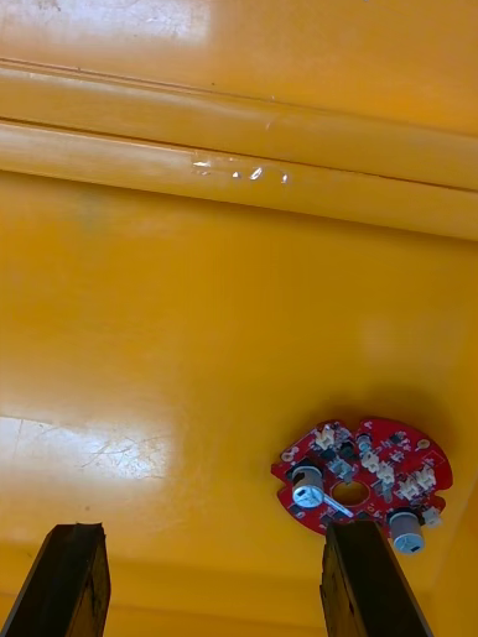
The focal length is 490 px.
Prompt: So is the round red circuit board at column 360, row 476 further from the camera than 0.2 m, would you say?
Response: Yep.

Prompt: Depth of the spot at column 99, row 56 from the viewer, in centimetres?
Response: 19.5 cm.

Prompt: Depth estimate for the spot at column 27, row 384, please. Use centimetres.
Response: 24.7 cm.

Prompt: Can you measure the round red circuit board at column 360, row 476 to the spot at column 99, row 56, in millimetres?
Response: 236 mm.

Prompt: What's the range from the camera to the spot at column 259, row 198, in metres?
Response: 0.155 m.

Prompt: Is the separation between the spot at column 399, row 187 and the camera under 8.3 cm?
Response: Nope.

